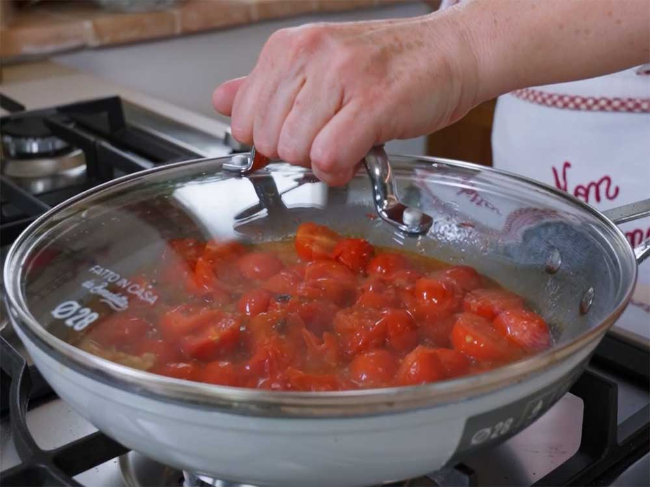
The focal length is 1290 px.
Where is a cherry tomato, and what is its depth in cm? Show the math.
Pixel: (481, 339)
Edges: (454, 325), (517, 358)
Size in the image = sqrt((517 - 454)^2 + (358 - 325)^2) = 71 px
Real size ≈ 3.2 cm
Distance from the camera = focal length * real size / size in the image = 1290 * 3.2 / 71 = 58.1 cm
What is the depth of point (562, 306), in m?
0.634
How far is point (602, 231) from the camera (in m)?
0.616
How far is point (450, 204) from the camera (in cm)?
69.4
